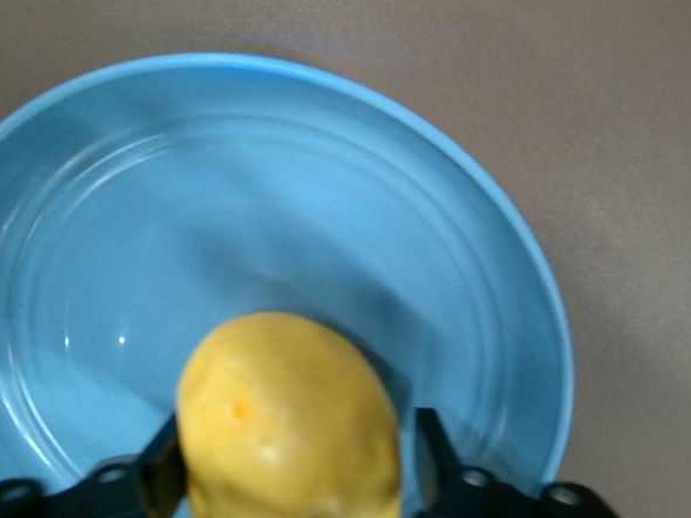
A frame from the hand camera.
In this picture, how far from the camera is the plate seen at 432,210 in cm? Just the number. 12.9
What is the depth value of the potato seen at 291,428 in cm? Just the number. 11.5
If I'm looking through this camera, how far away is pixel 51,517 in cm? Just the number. 10.2
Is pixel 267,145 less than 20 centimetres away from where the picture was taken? Yes.
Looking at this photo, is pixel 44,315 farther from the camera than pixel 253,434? Yes.
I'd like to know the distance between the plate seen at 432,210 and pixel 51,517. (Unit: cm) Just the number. 12.0
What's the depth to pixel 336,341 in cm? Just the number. 13.4
